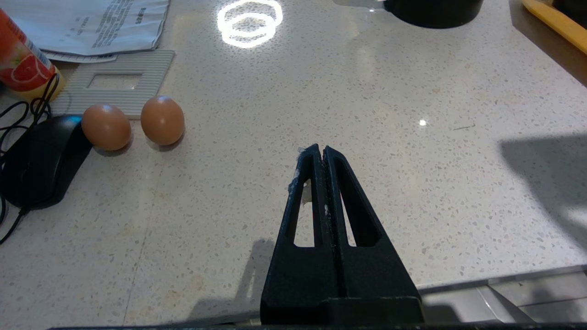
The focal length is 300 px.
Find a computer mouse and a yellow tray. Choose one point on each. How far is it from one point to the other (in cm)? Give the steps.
Computer mouse: at (46, 156), depth ≈ 30.1 cm
Yellow tray: at (551, 16), depth ≈ 38.2 cm
Gap across the image ≈ 61.8 cm
Depth gap = 38.2 − 30.1 = 8.1 cm
Distance = √(gap across the image² + depth gap²) = √(61.8² + 8.1²) = 62.3 cm
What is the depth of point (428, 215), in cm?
26.8
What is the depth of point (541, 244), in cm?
24.8
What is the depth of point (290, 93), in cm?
36.1
